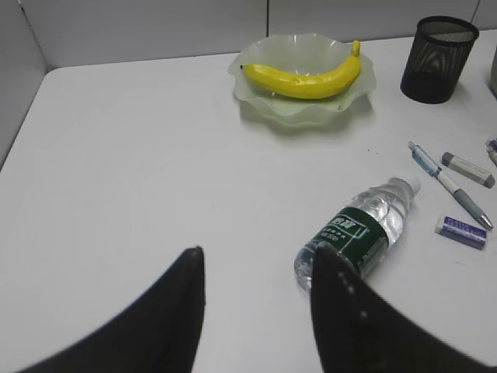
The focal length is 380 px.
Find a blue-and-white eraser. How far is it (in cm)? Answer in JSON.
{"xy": [449, 227], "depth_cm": 40.8}
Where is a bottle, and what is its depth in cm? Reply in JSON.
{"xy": [368, 225], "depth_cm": 35.7}
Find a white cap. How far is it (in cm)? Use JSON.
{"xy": [413, 182], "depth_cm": 42.8}
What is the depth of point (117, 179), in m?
0.484
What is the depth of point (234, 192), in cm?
46.4
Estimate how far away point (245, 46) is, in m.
0.696
